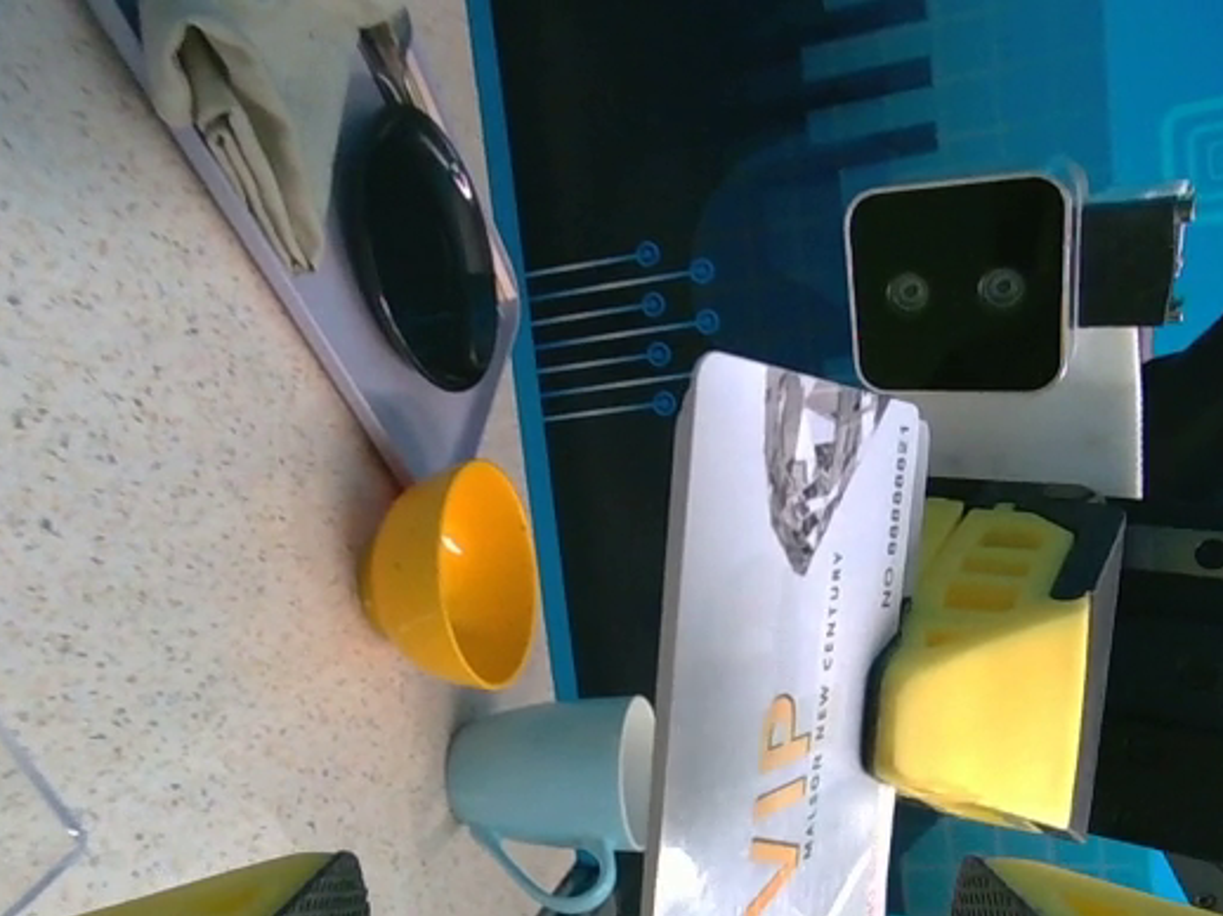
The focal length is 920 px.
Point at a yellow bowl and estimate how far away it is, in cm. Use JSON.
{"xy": [437, 525], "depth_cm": 40.5}
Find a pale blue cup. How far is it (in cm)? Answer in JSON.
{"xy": [541, 773], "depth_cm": 48.1}
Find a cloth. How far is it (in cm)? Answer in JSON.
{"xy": [253, 72], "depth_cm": 31.8}
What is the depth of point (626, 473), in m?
0.715
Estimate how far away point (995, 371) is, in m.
0.185
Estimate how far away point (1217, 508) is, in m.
0.179
